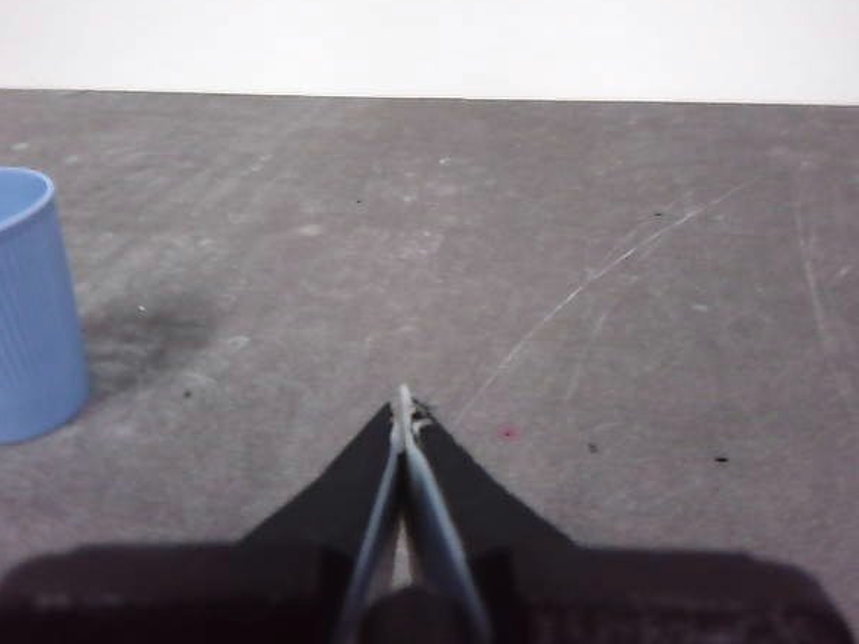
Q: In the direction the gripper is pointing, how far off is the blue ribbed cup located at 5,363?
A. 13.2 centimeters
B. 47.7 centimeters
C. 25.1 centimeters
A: A
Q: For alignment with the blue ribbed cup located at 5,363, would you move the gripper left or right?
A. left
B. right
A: A
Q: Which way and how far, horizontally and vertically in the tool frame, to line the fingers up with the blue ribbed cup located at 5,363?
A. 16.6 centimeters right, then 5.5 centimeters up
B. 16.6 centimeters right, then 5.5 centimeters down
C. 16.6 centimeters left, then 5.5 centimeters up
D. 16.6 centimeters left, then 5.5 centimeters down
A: D
